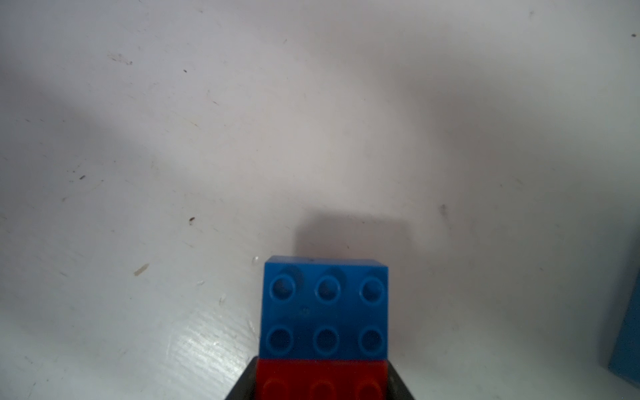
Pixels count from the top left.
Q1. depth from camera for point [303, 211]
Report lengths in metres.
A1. 0.102 m

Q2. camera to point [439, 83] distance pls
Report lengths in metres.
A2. 0.104 m

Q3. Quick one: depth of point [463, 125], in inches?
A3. 4.2 in

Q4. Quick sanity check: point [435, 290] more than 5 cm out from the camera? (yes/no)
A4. Yes

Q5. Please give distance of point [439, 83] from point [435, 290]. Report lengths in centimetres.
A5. 9.3 cm

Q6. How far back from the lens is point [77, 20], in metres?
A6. 0.089 m

